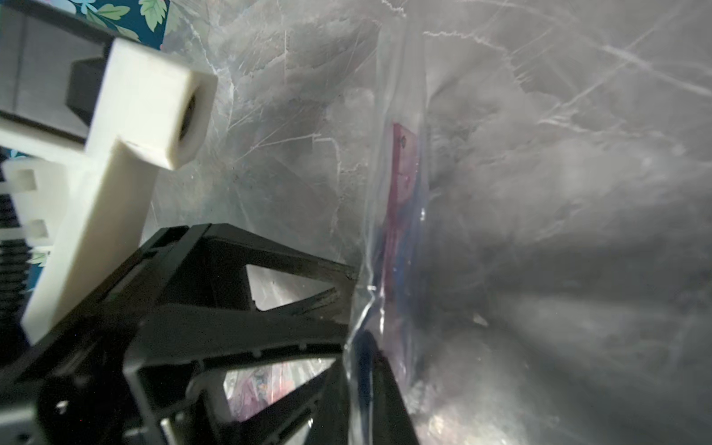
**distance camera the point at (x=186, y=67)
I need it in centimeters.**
From the lens, the point at (x=186, y=67) is about 8.3 centimeters away.

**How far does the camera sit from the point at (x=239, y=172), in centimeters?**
The point at (x=239, y=172) appears at a camera distance of 27.9 centimeters.

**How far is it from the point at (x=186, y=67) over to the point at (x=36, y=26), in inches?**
The distance from the point at (x=186, y=67) to the point at (x=36, y=26) is 1.4 inches.

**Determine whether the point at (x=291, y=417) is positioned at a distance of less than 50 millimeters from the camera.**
no

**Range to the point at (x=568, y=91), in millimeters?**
The point at (x=568, y=91) has a depth from the camera of 108 millimeters.

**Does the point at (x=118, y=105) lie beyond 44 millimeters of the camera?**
yes

